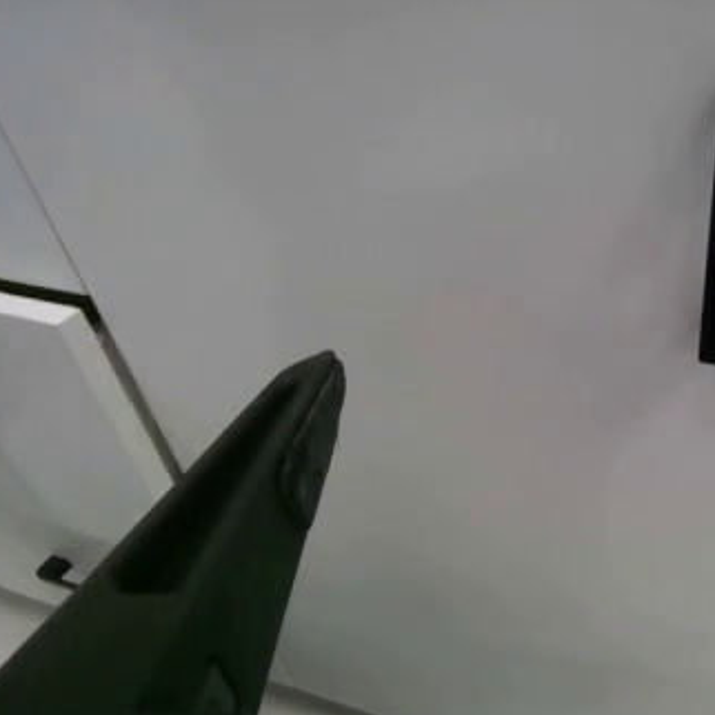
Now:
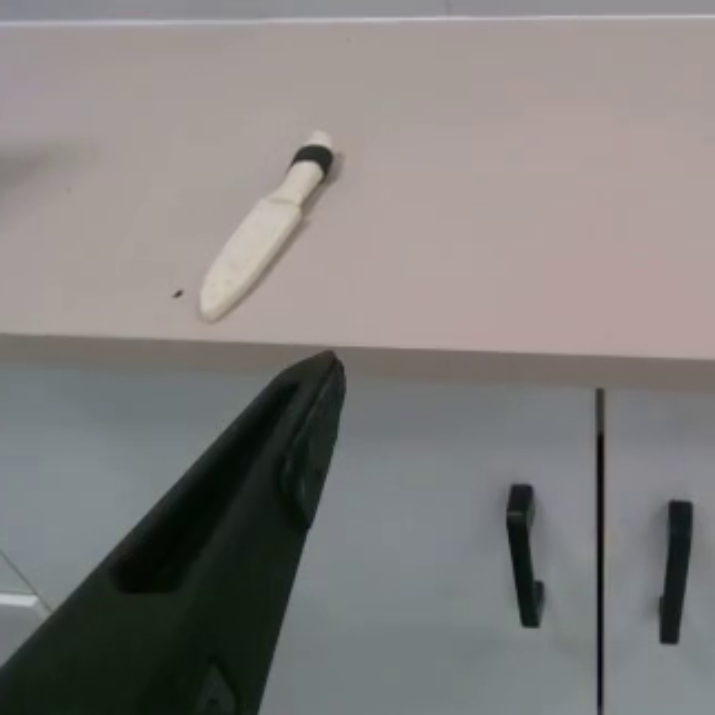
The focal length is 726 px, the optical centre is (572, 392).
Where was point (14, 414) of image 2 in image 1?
out of view
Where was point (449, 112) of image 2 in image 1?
out of view
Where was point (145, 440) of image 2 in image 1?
out of view
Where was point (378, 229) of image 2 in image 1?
out of view
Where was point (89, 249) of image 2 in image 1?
out of view
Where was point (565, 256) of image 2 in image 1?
out of view
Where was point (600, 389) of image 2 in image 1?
out of view
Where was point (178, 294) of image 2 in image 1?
out of view
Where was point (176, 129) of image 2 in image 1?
out of view
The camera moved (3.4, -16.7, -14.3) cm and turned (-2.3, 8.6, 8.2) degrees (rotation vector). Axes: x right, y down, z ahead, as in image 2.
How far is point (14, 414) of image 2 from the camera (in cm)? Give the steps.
Same point in image 1: out of view, so can't triangulate
Depth by eye ≈ 34.8 cm
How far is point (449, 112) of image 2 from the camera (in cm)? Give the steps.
Same point in image 1: out of view, so can't triangulate
Depth by eye ≈ 50.7 cm
